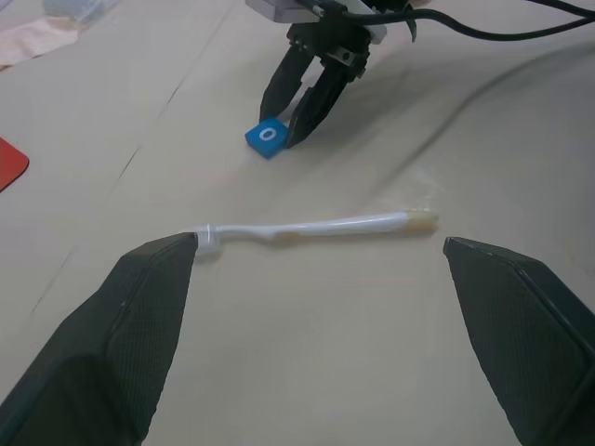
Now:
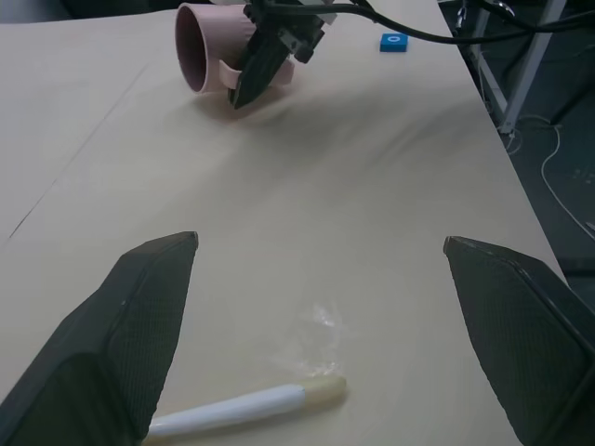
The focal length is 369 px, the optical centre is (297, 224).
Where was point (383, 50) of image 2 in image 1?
out of view
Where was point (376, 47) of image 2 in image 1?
out of view
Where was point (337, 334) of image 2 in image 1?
[434, 188]
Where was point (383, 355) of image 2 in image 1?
[470, 205]
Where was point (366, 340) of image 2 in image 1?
[457, 194]
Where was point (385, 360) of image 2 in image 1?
[471, 208]
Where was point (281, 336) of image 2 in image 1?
[389, 187]
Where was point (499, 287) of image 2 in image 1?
on the gripper
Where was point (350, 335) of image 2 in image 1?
[444, 190]
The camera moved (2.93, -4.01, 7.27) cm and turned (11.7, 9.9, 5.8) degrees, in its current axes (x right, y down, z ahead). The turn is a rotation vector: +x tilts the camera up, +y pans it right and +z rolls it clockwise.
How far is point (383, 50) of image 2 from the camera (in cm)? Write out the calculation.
In image 1: out of view, so can't triangulate
Estimated depth ≈ 44.6 cm
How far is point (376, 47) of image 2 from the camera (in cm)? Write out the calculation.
In image 1: out of view, so can't triangulate
Estimated depth ≈ 45.5 cm
